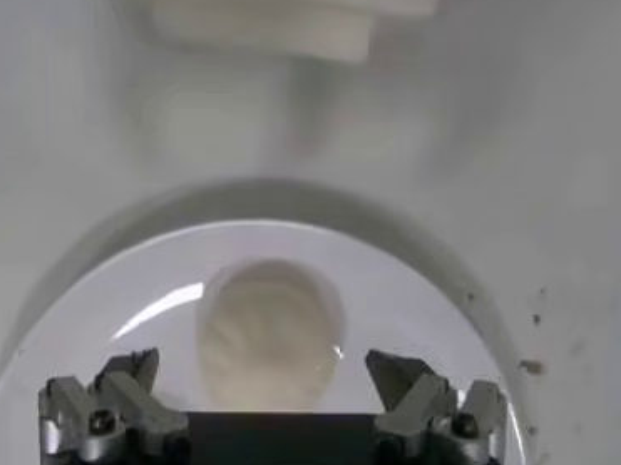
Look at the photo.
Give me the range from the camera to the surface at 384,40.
13.9 in from the camera.
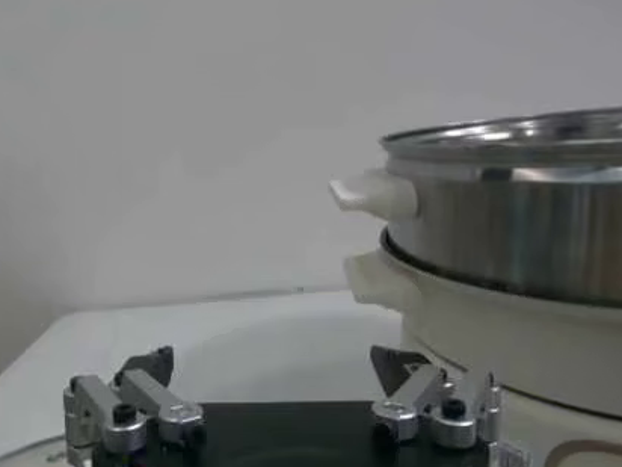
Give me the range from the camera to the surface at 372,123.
26.6 in from the camera.
